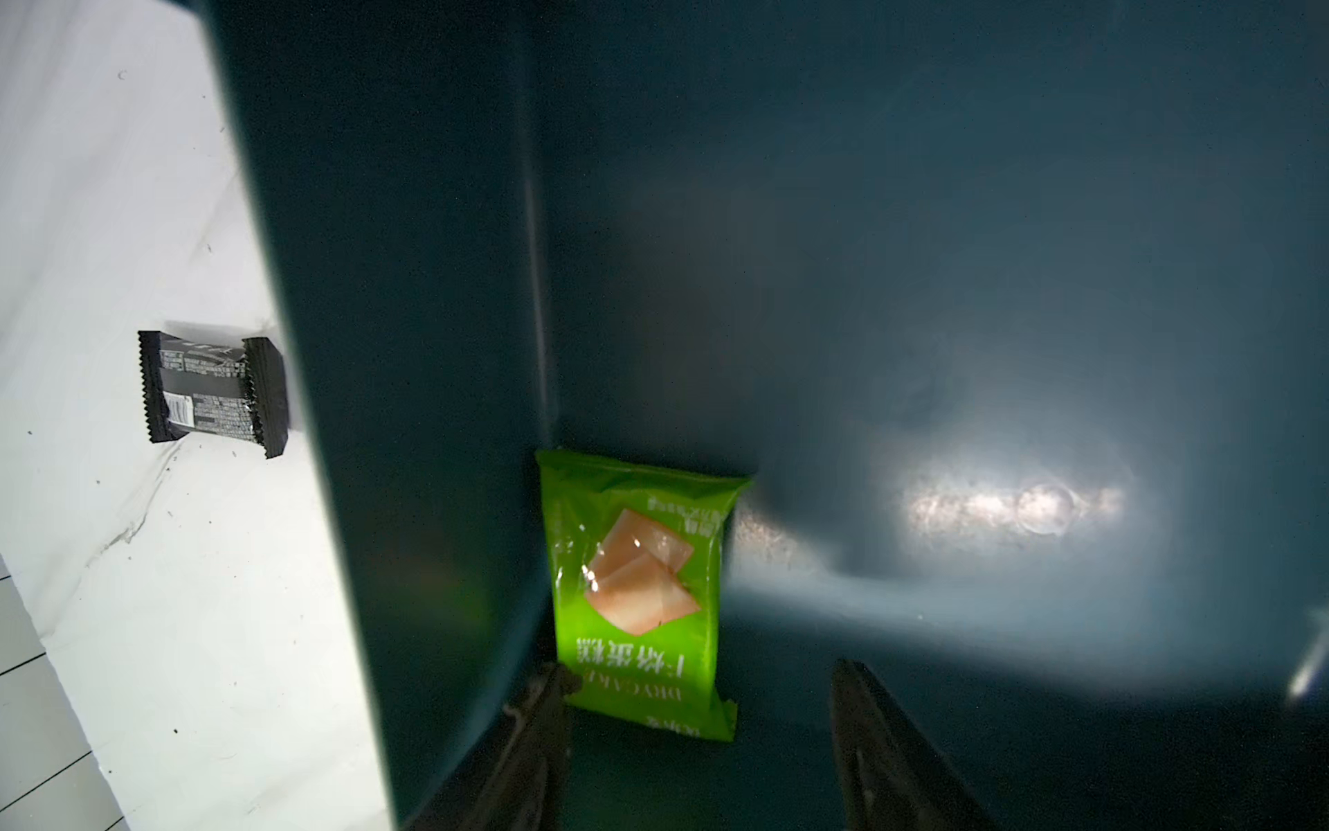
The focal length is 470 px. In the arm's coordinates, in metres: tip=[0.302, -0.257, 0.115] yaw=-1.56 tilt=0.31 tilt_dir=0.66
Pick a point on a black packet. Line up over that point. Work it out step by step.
Black packet: pixel (210, 392)
Where the gripper would land: (698, 616)
Gap right in the image ≈ -0.245 m
Gap up in the image ≈ 0.034 m
Image right, in the arm's axes = (cos(yaw), sin(yaw)) = (cos(-1.56), sin(-1.56)) = (0.011, -1.000)
Image up, in the arm's axes = (-sin(yaw), cos(yaw)) = (1.000, 0.011)
Move = gap right * image right + gap up * image up = -0.245 * (0.011, -1.000) + 0.034 * (1.000, 0.011) = (0.031, 0.245) m
Target = tip + move = (0.302, -0.257) + (0.031, 0.245) = (0.333, -0.012) m
Length of the move = sqrt(0.031^2 + 0.245^2) = 0.247 m
Lined up to begin with (within 0.02 m)? 0.247 >= 0.02, so no
